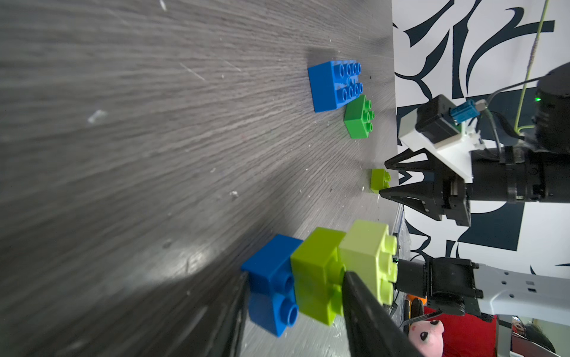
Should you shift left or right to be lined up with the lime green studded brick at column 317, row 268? right
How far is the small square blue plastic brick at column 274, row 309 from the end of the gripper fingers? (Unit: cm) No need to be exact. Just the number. 2
